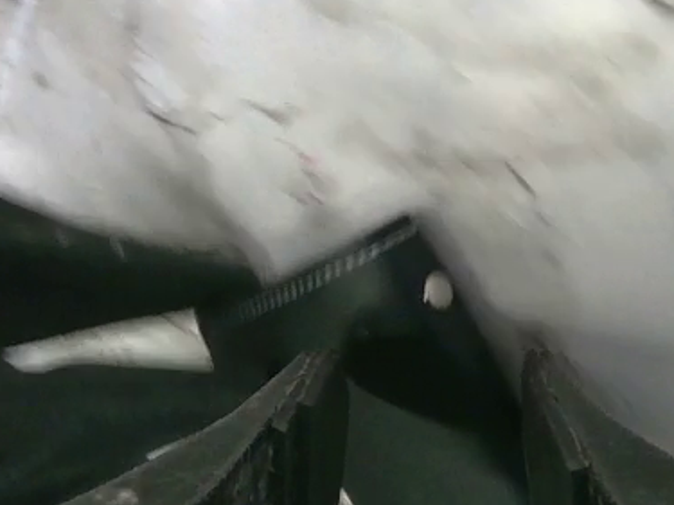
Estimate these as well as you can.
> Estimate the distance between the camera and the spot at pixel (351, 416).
16.7 cm
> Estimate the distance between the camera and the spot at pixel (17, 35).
23.1 cm
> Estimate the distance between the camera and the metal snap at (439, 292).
14.9 cm
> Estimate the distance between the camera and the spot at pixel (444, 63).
13.3 cm
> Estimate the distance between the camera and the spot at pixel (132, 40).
19.4 cm
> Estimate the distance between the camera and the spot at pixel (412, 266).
15.1 cm
